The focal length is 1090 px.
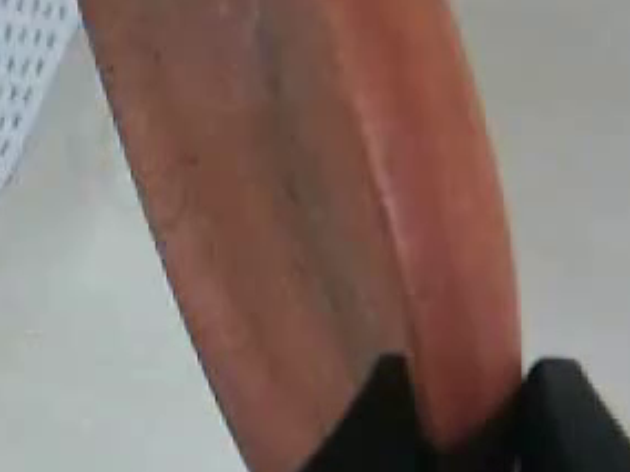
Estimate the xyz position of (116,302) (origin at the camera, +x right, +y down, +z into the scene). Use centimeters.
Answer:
(-5.7, 1.9, 33.2)

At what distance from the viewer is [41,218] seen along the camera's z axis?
33.8 cm

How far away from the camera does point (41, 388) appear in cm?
34.1

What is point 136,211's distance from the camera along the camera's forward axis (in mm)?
328

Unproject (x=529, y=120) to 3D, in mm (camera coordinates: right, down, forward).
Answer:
(58, -31, 293)

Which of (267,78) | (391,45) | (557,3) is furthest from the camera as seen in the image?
(557,3)

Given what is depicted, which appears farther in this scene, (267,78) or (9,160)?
(9,160)

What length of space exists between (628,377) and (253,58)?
0.538 feet

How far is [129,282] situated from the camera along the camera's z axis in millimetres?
330

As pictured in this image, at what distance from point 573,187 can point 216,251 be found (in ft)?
0.423

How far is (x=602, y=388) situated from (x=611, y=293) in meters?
0.026

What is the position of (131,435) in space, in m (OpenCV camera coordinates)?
(-0.052, 0.058, 0.333)

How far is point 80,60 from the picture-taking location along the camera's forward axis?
0.332m

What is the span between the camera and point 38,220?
1.109 feet

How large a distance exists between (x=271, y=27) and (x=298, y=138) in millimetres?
17

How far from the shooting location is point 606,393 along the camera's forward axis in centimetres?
29.2

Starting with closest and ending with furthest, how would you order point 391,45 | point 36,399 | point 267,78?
point 391,45, point 267,78, point 36,399

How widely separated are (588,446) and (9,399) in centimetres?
27.6

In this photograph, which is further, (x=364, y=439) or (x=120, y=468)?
(x=120, y=468)

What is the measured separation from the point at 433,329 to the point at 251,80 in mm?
86

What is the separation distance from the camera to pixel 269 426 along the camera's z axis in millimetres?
198

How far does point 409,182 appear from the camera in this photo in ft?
0.305
